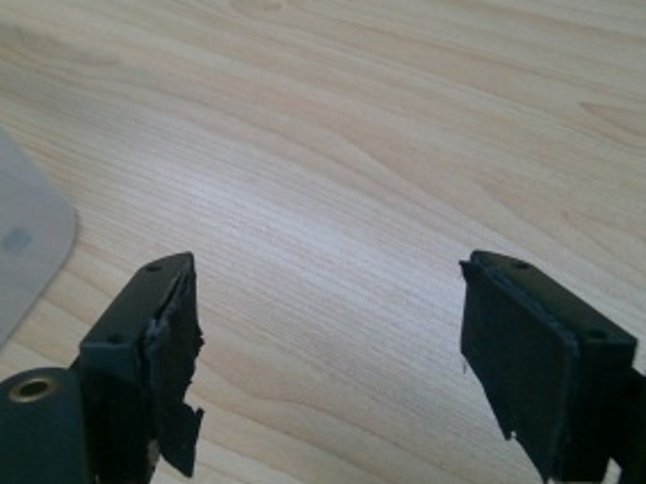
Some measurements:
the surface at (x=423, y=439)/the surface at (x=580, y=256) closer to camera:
surface at (x=423, y=439)
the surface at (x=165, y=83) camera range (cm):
24
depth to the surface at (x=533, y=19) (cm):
24
